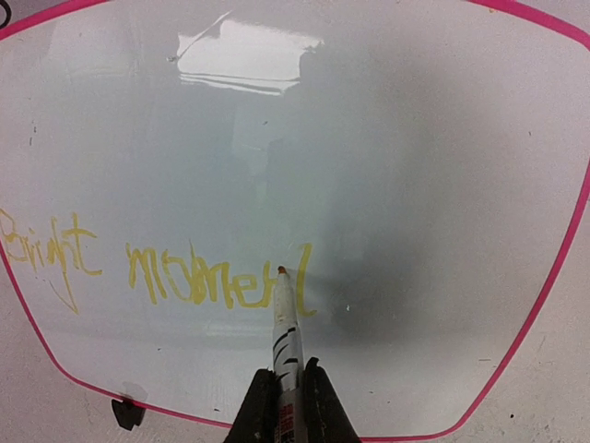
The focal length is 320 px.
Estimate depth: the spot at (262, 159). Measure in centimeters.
12.6 centimeters.

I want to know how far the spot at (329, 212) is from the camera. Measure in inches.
5.2 inches.

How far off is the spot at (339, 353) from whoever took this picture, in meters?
0.168 meters.

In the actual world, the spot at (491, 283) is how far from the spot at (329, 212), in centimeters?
9.6 centimeters.

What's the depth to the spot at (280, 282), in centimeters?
14.2 centimeters.

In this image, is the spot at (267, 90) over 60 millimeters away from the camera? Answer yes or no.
Yes.

